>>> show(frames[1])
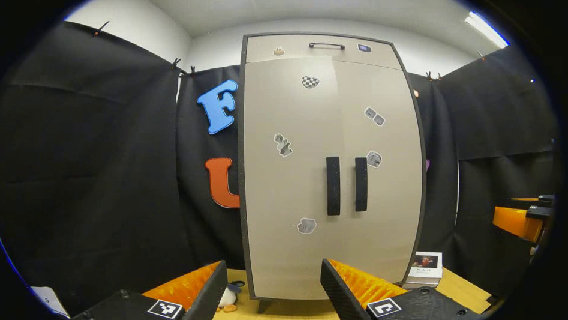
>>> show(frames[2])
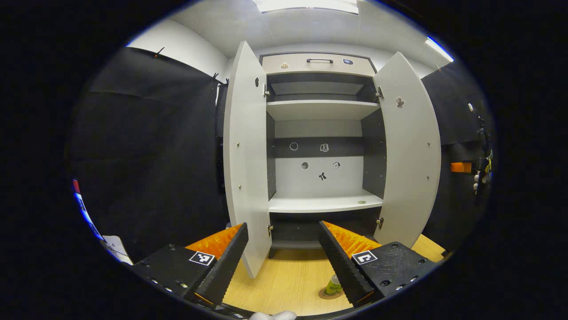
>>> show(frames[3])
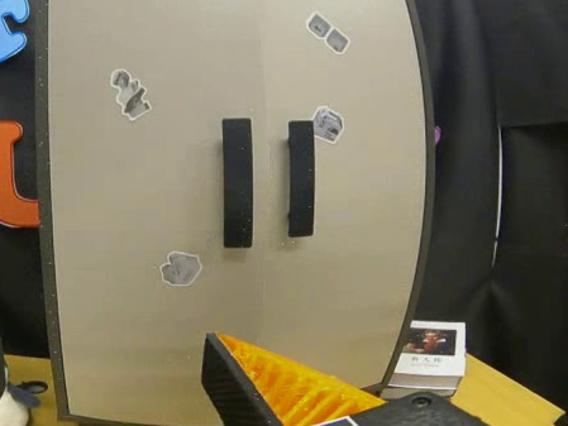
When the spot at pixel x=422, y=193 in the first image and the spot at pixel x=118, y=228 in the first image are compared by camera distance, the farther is the spot at pixel x=118, y=228 in the first image.
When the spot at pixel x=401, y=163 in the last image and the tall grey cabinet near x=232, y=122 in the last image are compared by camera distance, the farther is the spot at pixel x=401, y=163 in the last image.
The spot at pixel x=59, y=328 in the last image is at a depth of 43.6 centimeters.
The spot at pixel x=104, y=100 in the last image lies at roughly 39.0 centimeters from the camera.
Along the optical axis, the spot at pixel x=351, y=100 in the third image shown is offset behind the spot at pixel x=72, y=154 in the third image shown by 9.1 centimeters.
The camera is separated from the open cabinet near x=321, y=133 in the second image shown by 73.2 centimeters.
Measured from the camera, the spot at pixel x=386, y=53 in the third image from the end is 49.5 centimeters away.
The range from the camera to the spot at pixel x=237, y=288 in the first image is 57.6 centimeters.
